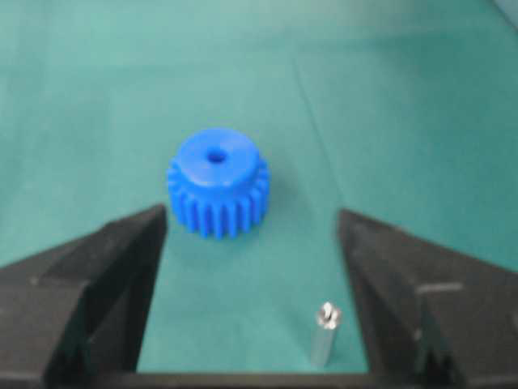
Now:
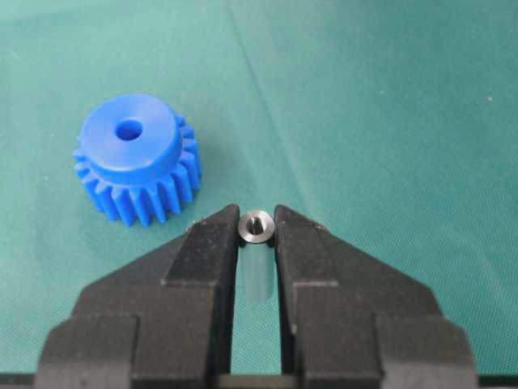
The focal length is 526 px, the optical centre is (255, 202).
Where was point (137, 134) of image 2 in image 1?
[223, 159]
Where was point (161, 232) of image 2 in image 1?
[230, 246]
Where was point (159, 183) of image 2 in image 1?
[236, 202]
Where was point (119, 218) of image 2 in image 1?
[197, 230]
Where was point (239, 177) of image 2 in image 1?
[300, 207]
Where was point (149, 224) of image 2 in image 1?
[222, 238]
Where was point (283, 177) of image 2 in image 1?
[338, 211]
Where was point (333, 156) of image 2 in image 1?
[383, 198]
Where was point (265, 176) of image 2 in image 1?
[322, 209]
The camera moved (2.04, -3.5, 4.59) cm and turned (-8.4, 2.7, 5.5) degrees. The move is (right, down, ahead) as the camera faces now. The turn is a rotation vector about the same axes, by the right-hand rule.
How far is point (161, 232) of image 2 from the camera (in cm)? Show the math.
Match in image 1: (230, 246)
Lens distortion: small
Corrected for the turn = (230, 246) rotated by (8.4, -2.7, -5.5) degrees = (206, 172)
Disparity in y = 172 - 232 = -60 px
Pixels from centre = 172 - 202 = -30 px
Depth = (focal length * move down - pixels from centre * move ahead) / disparity = (526 * (-3.5) - (-30) * 4.59) / (-60) = (-1841 - (-137.7)) / (-60) = -1703.3 / (-60) = 28.4 cm
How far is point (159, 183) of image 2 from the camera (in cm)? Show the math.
Match in image 1: (236, 202)
Lens distortion: small
Corrected for the turn = (236, 202) rotated by (8.4, -2.7, -5.5) degrees = (207, 127)
Disparity in y = 127 - 183 = -56 px
Pixels from centre = 127 - 202 = -75 px
Depth = (focal length * move down - pixels from centre * move ahead) / disparity = (526 * (-3.5) - (-75) * 4.59) / (-56) = (-1841 - (-344.25)) / (-56) = -1496.75 / (-56) = 26.7 cm
